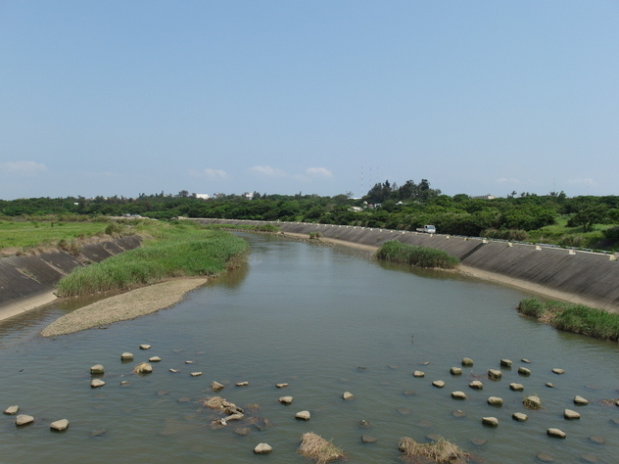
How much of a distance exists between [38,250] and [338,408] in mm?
33779

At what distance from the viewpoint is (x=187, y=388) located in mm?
17505

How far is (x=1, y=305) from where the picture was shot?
94.8 feet

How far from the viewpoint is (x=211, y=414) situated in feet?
50.2

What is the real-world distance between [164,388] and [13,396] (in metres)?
4.97

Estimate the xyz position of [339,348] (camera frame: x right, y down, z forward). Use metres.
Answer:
(1.41, 5.52, 22.60)

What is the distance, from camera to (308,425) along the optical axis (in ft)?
48.4

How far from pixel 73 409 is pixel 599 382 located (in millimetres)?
19449

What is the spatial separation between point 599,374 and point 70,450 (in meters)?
19.7

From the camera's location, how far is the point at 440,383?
18064 millimetres

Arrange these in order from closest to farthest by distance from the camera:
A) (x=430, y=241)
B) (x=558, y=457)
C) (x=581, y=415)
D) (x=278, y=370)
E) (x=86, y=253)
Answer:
(x=558, y=457), (x=581, y=415), (x=278, y=370), (x=86, y=253), (x=430, y=241)

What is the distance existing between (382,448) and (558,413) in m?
6.73

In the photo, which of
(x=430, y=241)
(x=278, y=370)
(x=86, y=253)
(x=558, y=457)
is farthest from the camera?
(x=430, y=241)

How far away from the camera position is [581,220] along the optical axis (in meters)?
60.2

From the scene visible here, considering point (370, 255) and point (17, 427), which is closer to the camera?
point (17, 427)

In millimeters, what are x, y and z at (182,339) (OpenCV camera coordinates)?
(-6320, 5344, 23914)

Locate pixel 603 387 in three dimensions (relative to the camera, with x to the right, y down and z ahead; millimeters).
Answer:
(11336, 5980, 18458)

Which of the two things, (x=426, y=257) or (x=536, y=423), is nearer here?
(x=536, y=423)

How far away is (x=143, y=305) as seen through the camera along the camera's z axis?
102 ft

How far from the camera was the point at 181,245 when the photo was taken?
54345 mm

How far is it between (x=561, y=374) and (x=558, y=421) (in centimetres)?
500

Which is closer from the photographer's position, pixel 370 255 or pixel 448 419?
pixel 448 419

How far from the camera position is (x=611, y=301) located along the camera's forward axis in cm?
3095
